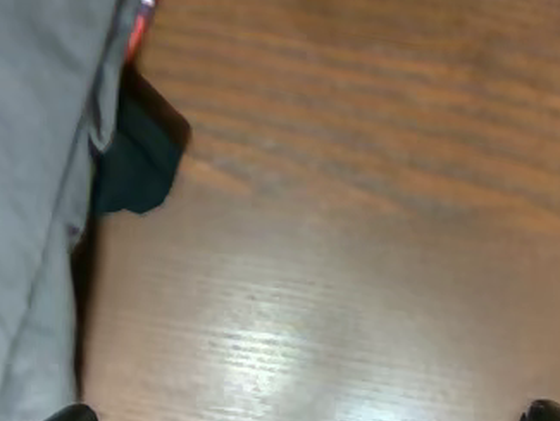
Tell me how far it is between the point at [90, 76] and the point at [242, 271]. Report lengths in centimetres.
11.1 cm
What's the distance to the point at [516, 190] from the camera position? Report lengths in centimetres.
25.4 cm
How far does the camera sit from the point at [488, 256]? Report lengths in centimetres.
26.0 cm
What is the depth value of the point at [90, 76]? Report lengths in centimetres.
23.1 cm
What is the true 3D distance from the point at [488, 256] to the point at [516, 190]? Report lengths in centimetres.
3.3 cm
